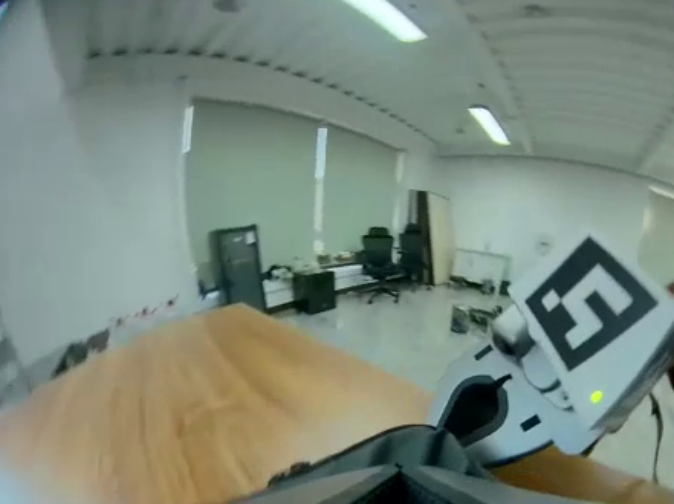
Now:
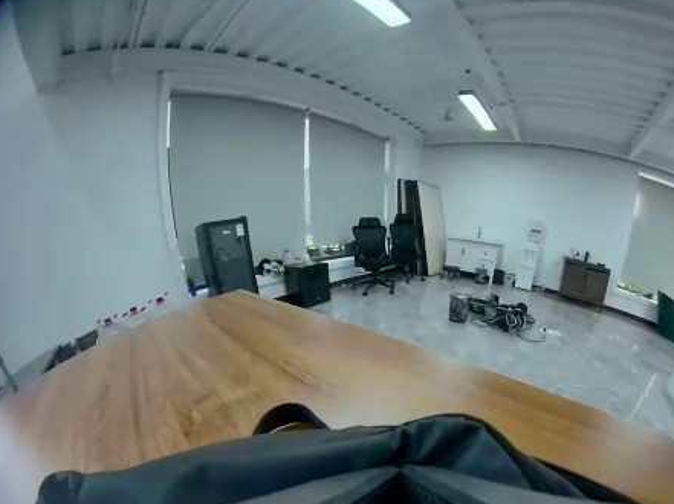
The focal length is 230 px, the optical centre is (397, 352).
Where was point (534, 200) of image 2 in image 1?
[542, 213]
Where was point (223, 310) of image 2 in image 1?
[221, 325]
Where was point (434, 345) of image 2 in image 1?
[433, 356]
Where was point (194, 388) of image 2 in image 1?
[188, 395]
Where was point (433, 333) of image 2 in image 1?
[433, 343]
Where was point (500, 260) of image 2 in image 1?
[507, 272]
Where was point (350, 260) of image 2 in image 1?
[358, 268]
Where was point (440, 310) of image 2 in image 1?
[443, 321]
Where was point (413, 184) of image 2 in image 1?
[424, 194]
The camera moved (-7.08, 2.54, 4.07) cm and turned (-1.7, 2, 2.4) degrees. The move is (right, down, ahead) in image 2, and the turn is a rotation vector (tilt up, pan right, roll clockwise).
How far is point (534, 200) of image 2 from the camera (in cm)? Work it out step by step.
Same point in image 1: (542, 213)
Lens distortion: too large to triangulate
Depth ≈ 353.0 cm
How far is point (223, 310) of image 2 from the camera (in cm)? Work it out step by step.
Same point in image 1: (221, 325)
Lens distortion: too large to triangulate
Depth ≈ 42.7 cm
